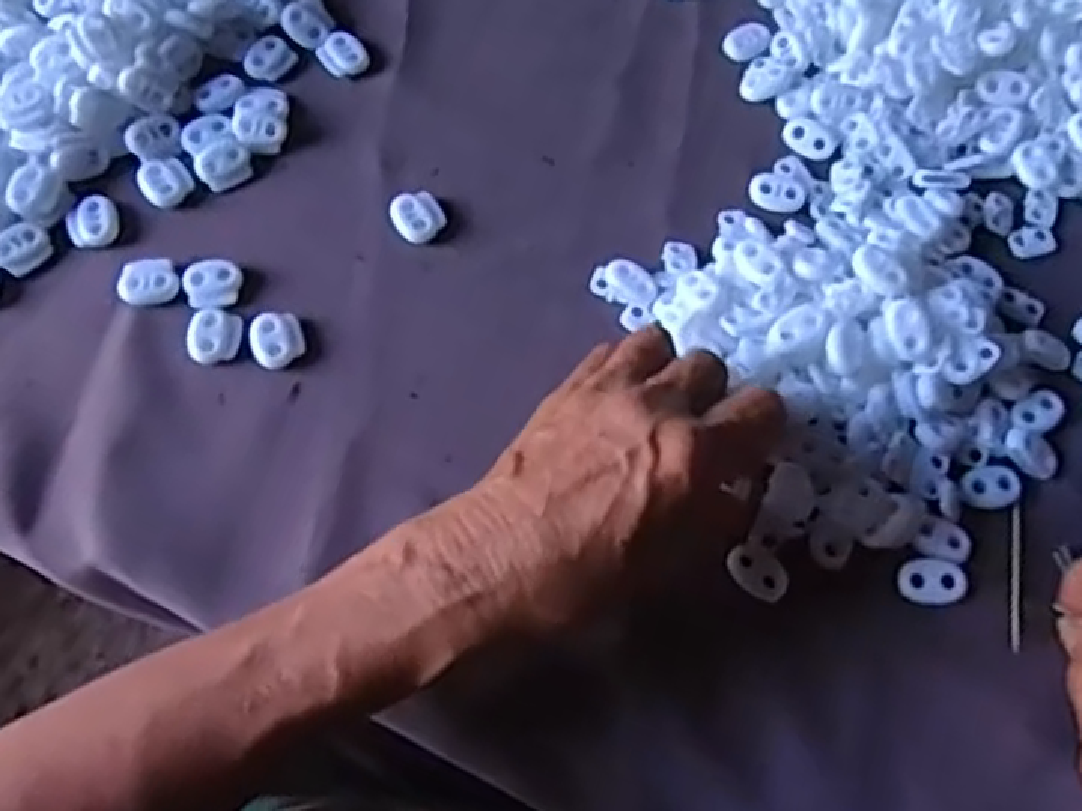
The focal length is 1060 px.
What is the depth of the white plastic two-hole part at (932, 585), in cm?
37.2
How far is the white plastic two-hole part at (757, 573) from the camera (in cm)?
37.2
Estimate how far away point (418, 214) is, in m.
0.426
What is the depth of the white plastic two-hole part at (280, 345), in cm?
40.5
